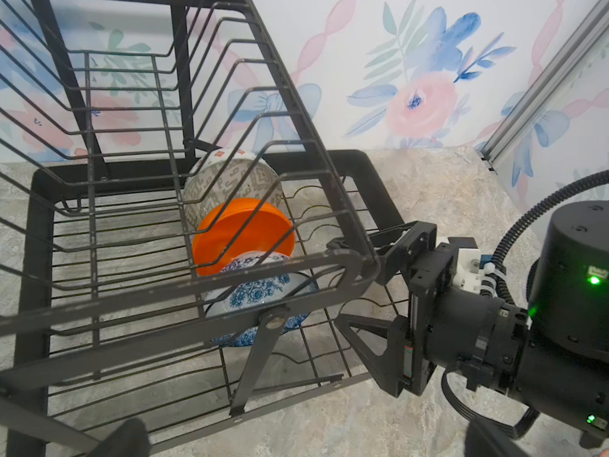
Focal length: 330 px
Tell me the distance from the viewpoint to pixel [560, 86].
around 0.610m
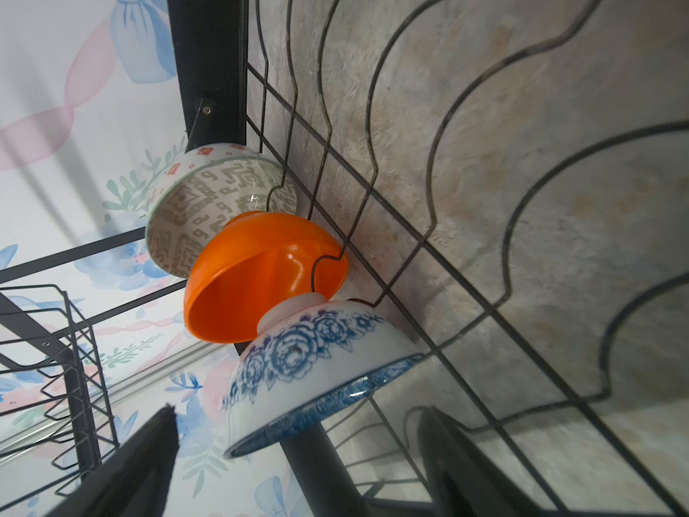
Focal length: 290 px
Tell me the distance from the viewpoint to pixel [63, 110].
around 0.218m
